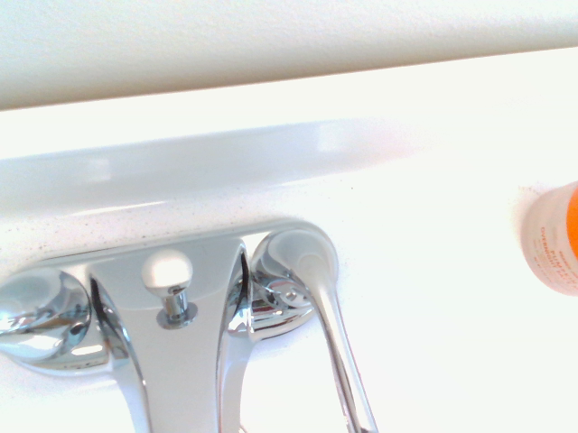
Measured in 3D, the distance from the spot at (290, 203) to the spot at (261, 193) is 1.7 centimeters.
Relative to the camera, the spot at (560, 179) sits at a depth of 31.7 centimeters.
The spot at (207, 198) appears at a camera distance of 29.9 centimeters.
The camera sees the spot at (290, 203) at a depth of 29.8 centimeters.
The spot at (560, 179) and the spot at (207, 198) are 20.2 centimeters apart.
